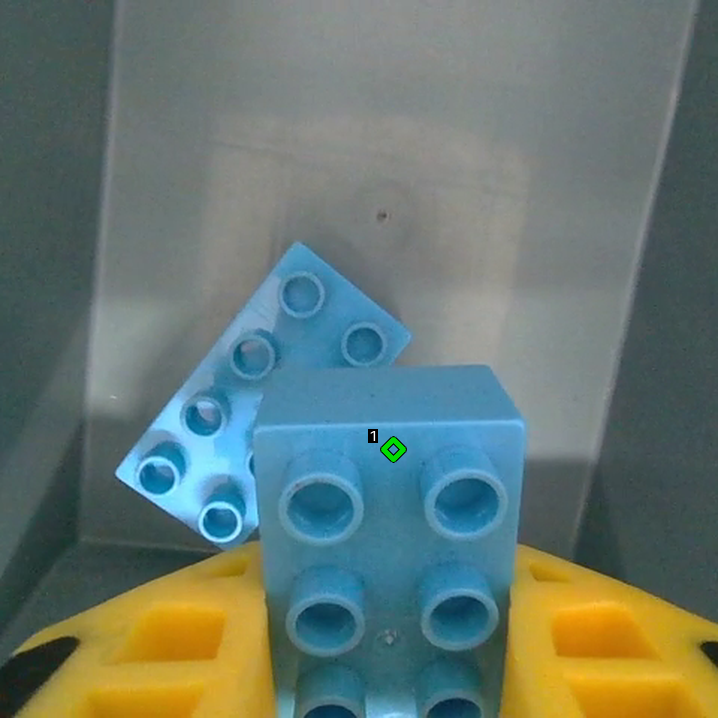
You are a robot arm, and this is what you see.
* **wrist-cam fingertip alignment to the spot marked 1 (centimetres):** 0.1 to the right / 3.3 up
